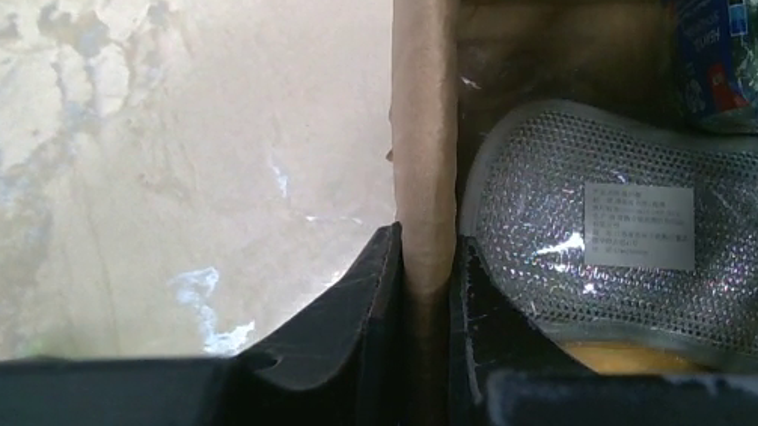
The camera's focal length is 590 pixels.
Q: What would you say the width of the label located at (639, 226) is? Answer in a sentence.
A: The true width of the label located at (639, 226) is 4.0 centimetres.
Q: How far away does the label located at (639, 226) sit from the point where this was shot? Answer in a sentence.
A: In this image, the depth of the label located at (639, 226) is roughly 21.3 centimetres.
